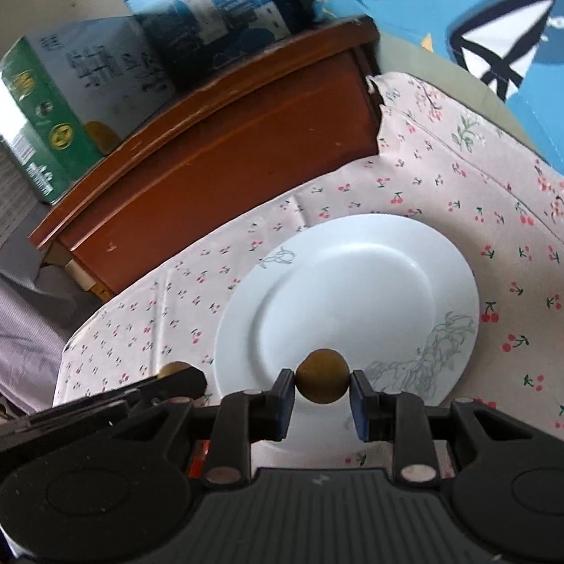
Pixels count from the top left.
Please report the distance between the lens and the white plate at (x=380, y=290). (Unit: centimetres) About 24.2 cm.
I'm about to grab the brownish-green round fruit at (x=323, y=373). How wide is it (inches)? About 1.0 in.
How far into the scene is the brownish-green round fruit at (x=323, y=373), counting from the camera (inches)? About 5.5 in.
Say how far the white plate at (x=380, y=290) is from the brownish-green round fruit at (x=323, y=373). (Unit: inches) About 4.6 in.
